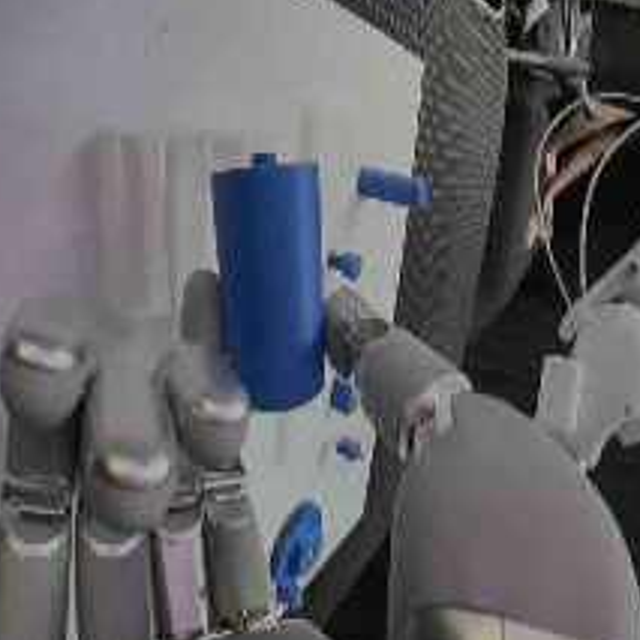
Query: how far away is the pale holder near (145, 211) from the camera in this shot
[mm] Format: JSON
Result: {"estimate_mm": 137}
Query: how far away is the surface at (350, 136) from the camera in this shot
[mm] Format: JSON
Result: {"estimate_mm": 238}
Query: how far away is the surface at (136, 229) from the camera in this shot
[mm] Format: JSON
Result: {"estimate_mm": 136}
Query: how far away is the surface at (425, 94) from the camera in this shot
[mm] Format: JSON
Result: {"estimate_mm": 329}
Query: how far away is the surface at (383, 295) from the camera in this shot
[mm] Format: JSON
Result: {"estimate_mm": 330}
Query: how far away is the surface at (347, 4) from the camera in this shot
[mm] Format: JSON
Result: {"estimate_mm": 217}
